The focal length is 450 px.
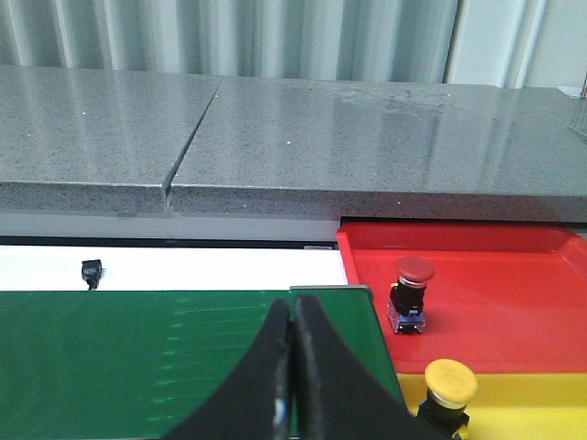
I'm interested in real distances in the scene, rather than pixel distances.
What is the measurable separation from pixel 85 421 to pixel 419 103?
0.853 m

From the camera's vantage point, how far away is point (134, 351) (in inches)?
13.99

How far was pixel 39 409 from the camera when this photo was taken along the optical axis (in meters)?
0.308

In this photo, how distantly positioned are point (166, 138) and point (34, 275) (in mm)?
266

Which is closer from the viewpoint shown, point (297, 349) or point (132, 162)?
point (297, 349)

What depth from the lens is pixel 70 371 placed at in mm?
336

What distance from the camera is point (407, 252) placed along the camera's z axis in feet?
2.020

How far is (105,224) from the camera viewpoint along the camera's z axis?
590 mm

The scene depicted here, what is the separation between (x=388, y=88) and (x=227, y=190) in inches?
25.23

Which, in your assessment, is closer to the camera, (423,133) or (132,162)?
(132,162)

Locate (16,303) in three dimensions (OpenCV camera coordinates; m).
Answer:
(-0.237, 0.082, 0.395)

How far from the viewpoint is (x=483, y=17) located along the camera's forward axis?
1.059 m

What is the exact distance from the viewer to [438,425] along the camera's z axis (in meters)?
0.345

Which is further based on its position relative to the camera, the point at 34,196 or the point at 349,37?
the point at 349,37

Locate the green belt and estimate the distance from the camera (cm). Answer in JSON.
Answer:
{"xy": [138, 358], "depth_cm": 34.9}

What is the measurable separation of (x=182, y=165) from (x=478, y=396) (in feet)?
1.429

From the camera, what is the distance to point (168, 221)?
59.3cm

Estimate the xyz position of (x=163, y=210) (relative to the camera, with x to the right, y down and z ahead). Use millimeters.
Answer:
(-160, 1, 568)
